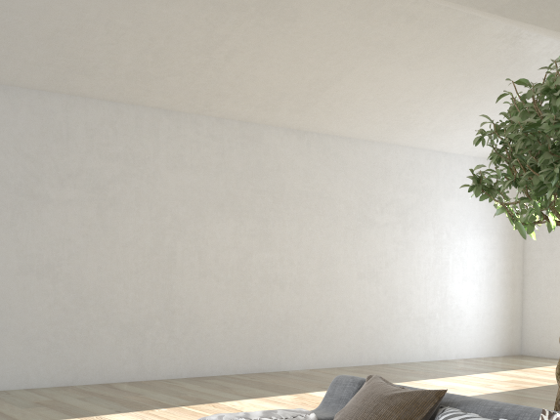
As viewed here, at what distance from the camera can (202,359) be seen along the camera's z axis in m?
9.28

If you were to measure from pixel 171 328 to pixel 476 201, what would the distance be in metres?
4.82

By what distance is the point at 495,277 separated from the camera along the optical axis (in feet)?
39.1

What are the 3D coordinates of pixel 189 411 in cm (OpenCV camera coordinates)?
(-73, 162, 699)

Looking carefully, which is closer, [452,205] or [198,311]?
[198,311]

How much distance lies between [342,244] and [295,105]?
1.85 meters

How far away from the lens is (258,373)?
9593 millimetres

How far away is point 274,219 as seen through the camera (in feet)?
32.4

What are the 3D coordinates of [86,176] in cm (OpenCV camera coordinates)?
(-184, -31, 868)

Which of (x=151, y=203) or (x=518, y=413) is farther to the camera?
(x=151, y=203)

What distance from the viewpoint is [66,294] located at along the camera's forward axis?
8510 millimetres

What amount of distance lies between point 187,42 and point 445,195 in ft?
15.2

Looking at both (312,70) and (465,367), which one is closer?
(312,70)

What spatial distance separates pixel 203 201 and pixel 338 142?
77.5 inches

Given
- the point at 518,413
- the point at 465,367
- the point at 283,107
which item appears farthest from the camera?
the point at 465,367

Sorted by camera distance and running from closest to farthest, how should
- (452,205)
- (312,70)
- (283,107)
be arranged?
(312,70) < (283,107) < (452,205)

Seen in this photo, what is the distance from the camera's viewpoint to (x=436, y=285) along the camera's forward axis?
11248mm

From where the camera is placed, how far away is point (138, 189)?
29.4 ft

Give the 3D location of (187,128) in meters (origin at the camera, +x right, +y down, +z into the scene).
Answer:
(-0.95, -0.84, 9.31)

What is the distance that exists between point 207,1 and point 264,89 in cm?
166

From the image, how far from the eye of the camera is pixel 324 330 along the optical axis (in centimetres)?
1019

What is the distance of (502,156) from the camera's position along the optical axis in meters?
3.38

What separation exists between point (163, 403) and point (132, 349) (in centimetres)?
156
